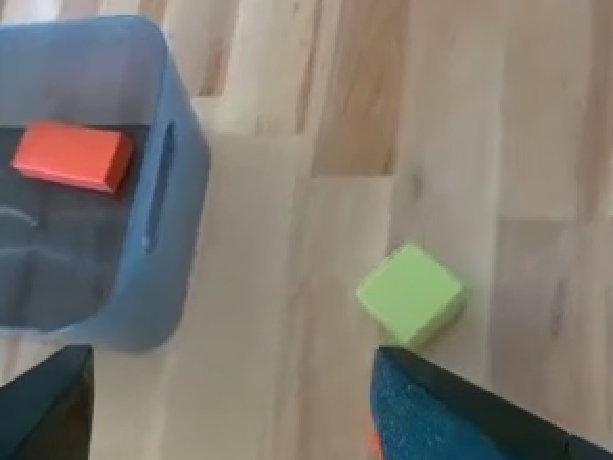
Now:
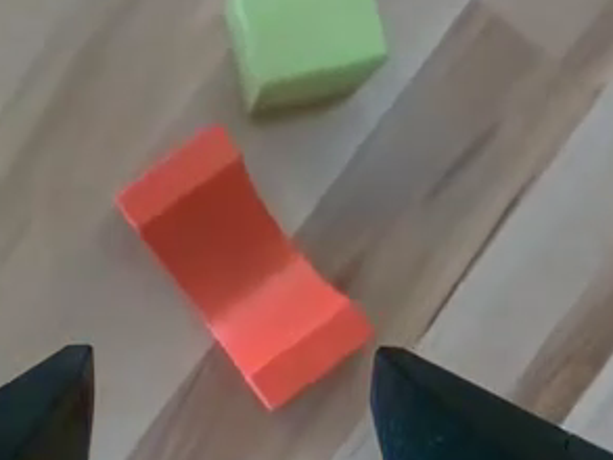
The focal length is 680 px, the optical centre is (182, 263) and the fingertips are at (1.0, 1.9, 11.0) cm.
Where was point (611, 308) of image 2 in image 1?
out of view
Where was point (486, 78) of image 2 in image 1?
[537, 256]
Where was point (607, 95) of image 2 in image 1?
out of view
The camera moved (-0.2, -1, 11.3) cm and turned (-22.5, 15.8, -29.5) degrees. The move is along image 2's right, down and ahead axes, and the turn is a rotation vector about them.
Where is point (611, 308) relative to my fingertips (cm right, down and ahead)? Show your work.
Same point in image 1: out of view, so can't triangulate
Depth by eye ≈ 18.2 cm
Right of the camera = (x − centre x) × depth ÷ focal length = (611 − 182) × 18.2 ÷ 680 = 11.5 cm
Down from the camera = (y − centre y) × depth ÷ focal length = (308 − 263) × 18.2 ÷ 680 = 1.2 cm
From the fingertips = (right, down, depth) − fingertips = (11.5, 1.2, 18.2) − (1.0, 1.9, 11.0) = (10.5, -0.7, 7.2) cm
If I closed now, would that point be between the fingertips? no
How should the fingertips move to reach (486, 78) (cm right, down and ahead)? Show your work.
Same point in image 1: (537, 256)
Lens distortion: small
Corrected for the turn = (537, 256) rotated by (22.5, -15.8, 29.5) degrees = (364, 125)
Disparity in x = 364 − 486 = -122 px
Pixels from centre = 364 − 182 = 182 px
Depth = (focal length × move right − pixels from centre × move ahead) ÷ disparity = (680 × (-0.2) − 182 × 11.3) ÷ (-122) = (-136 − 2056.6) ÷ (-122) = -2192.6 ÷ (-122) = 18.0 cm
Right of the camera = (x − centre x) × depth ÷ focal length = (486 − 182) × 18.0 ÷ 680 = 8.0 cm
Down from the camera = (y − centre y) × depth ÷ focal length = (78 − 263) × 18.0 ÷ 680 = -4.9 cm
From the fingertips = (right, down, depth) − fingertips = (8.0, -4.9, 18.0) − (1.0, 1.9, 11.0) = (7.0, -6.8, 7.0) cm
If I closed now, would that point be between the fingertips? no
